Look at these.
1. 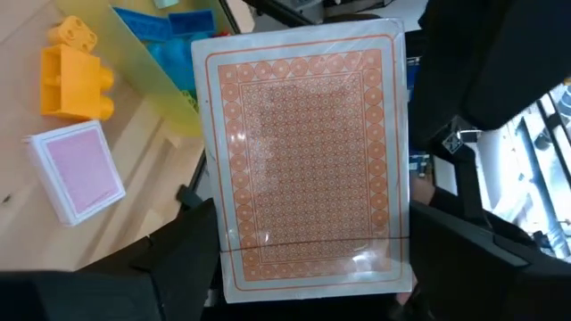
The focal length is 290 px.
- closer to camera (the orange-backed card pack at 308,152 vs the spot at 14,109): The orange-backed card pack at 308,152
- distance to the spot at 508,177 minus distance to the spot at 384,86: 3511 mm
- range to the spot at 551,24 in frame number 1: 69 mm
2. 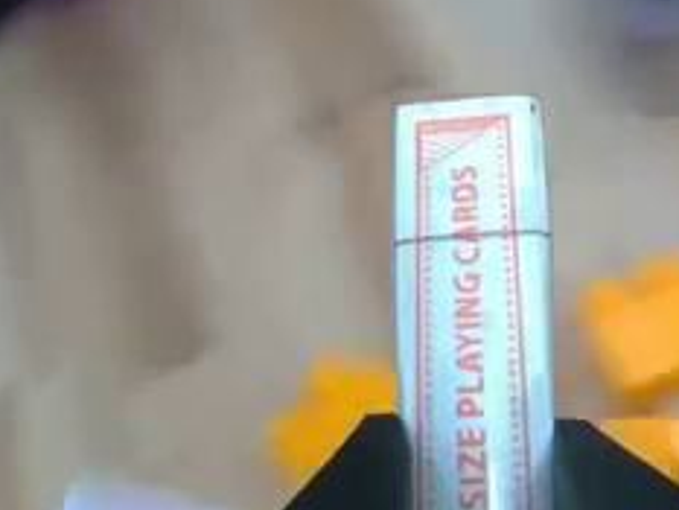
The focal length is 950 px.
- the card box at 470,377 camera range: 106 mm
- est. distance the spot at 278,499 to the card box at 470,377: 377 mm
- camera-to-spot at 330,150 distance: 551 mm
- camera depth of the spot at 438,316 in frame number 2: 110 mm
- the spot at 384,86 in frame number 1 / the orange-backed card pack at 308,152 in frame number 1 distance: 31 mm
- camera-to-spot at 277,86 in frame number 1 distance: 90 mm
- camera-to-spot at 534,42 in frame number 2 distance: 554 mm
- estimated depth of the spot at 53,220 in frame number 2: 570 mm
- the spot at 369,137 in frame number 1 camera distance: 91 mm
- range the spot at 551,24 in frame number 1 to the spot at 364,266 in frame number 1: 84 mm
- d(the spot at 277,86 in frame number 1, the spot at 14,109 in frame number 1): 289 mm
